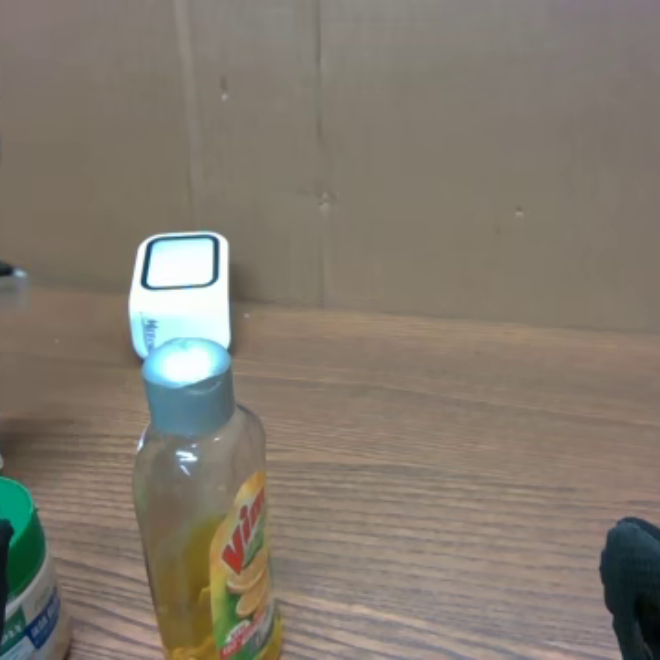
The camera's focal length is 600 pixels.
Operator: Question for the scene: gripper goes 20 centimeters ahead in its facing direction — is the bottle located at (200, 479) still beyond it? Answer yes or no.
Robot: no
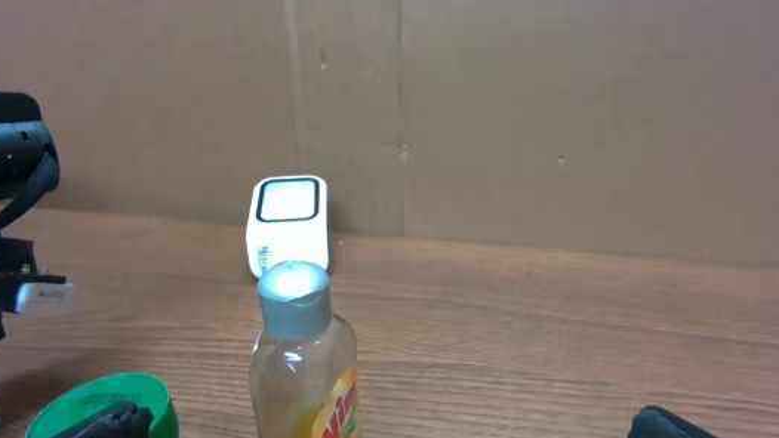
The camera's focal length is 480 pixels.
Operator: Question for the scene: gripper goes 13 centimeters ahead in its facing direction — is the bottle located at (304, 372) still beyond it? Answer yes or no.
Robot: no
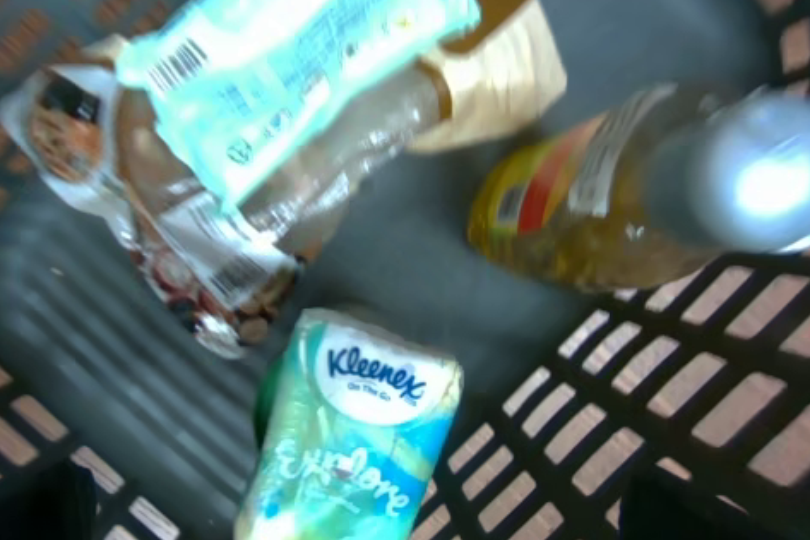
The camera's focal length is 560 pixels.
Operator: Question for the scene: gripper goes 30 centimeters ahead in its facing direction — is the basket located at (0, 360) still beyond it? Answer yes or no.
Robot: no
